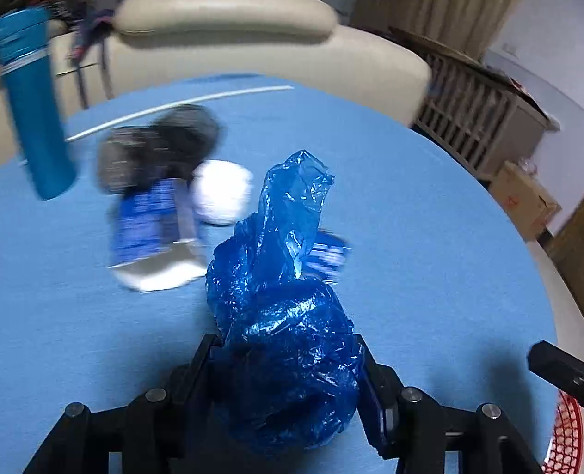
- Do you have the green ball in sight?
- no
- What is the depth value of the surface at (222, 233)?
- 0.248 m
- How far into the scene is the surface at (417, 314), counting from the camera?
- 0.223 m
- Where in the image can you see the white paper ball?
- (223, 194)
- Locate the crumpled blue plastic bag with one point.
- (286, 320)
